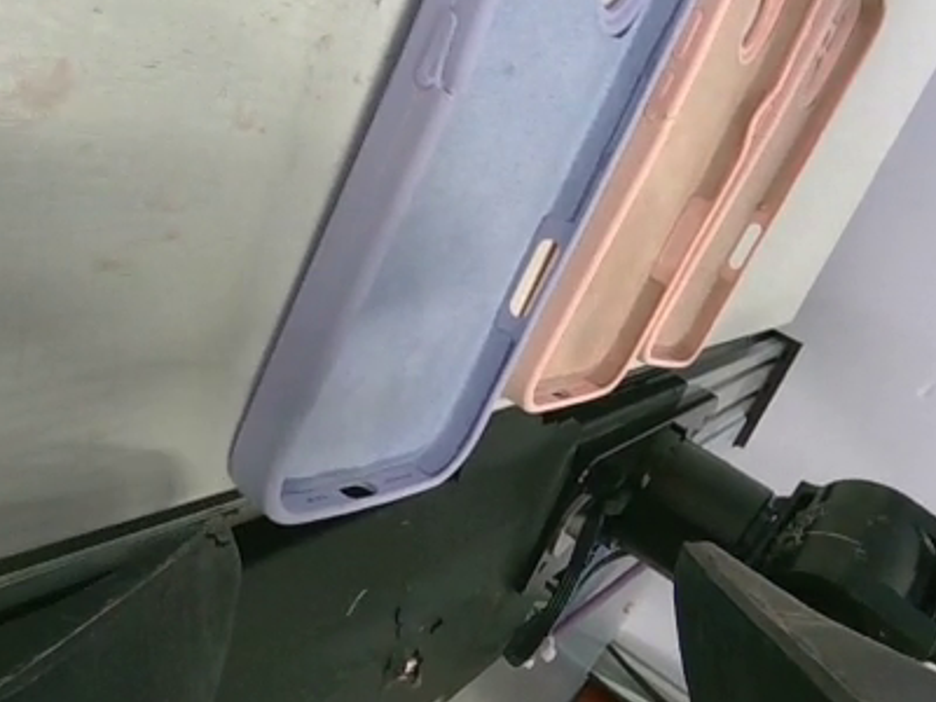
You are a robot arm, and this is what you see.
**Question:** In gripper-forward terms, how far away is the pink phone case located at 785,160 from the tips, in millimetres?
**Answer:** Around 231 mm forward.

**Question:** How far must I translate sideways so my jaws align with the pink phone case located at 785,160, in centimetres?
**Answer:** Something like 11.8 cm to the right.

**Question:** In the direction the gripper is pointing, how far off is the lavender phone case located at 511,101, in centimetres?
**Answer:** That'd be 7.9 cm.

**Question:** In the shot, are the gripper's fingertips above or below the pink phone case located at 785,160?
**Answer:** The gripper's fingertips appear below the pink phone case located at 785,160 in the shot.

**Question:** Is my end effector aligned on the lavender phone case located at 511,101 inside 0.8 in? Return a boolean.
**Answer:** False

